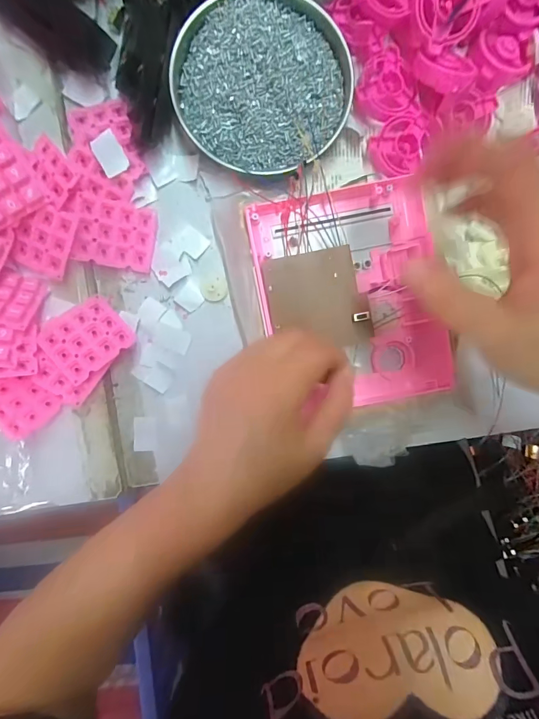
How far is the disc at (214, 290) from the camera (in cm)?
32.2
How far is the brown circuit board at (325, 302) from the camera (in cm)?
28.7
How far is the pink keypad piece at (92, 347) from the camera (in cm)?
30.1
